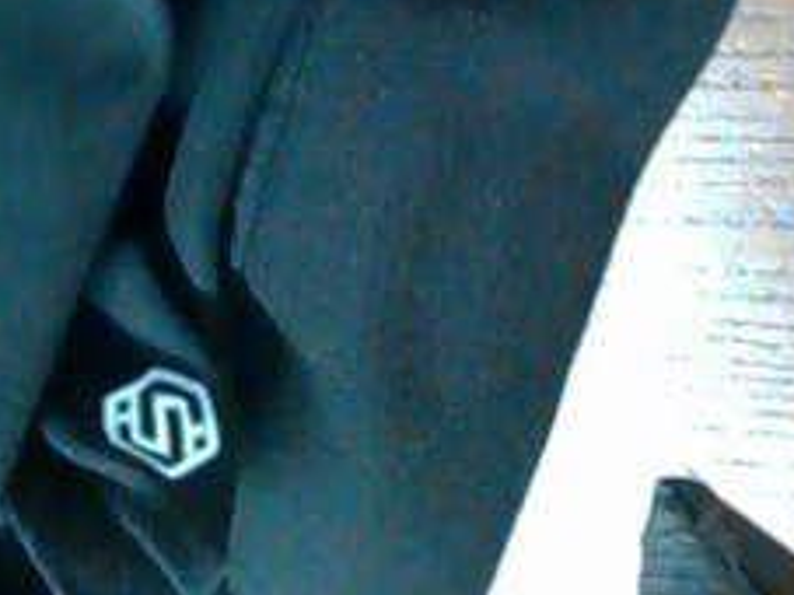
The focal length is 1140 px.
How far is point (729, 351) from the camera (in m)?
0.183
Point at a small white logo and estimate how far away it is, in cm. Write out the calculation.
Location: (155, 414)
Endpoints: (137, 378), (190, 469)
Span in pixels = √((190 − 137)² + (469 − 378)²) = 105 px
True span ≈ 1.6 cm
Depth = focal length × true span / span in pixels = 1140 × 1.6 / 105 = 17.4 cm
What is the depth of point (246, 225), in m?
0.179
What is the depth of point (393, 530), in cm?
19.6
